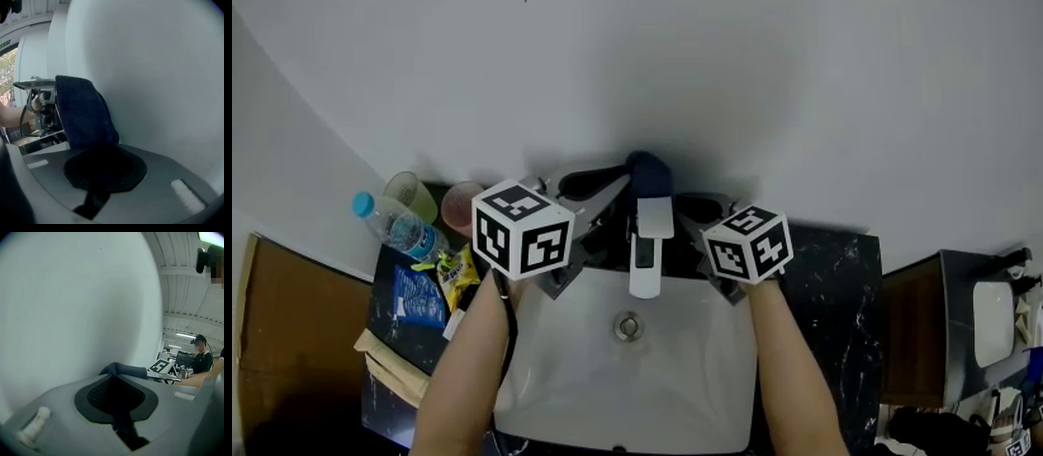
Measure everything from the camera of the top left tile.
1. If I drew a straight line from the surface at x=51, y=68 to the surface at x=53, y=96, how long would it be?
(A) 0.617 m (B) 0.374 m
A
2. Need depth of the surface at x=51, y=68 from the camera.
(A) 0.377 m (B) 0.172 m (C) 1.811 m (D) 0.826 m
A
3. Compute the depth of the surface at x=57, y=64 in camera coordinates.
(A) 0.201 m (B) 0.100 m (C) 0.050 m (D) 0.403 m
D
4. How far is the surface at x=48, y=90 from where the picture was taken?
(A) 0.100 m (B) 0.022 m (C) 0.047 m
A
5. What's the range from the camera to the surface at x=54, y=66?
(A) 0.187 m (B) 0.390 m
B
